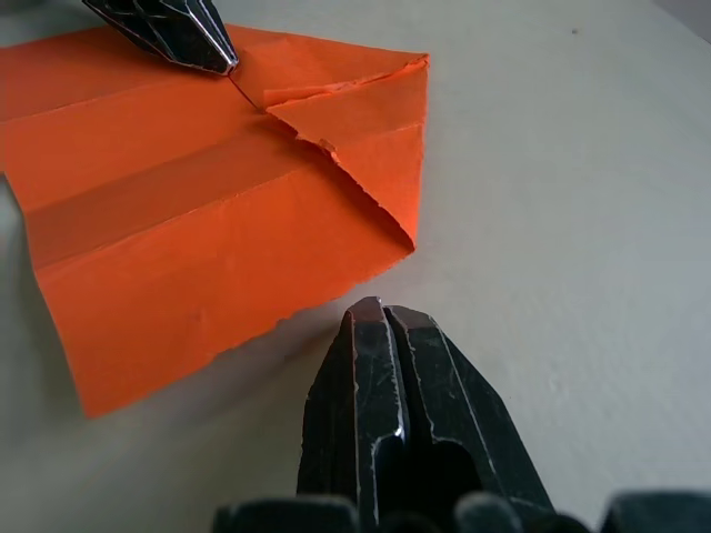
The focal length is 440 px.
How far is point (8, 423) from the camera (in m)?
0.089
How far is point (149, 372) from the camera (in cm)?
8.8
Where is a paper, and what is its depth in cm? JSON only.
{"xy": [201, 208], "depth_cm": 10.9}
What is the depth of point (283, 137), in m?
0.132
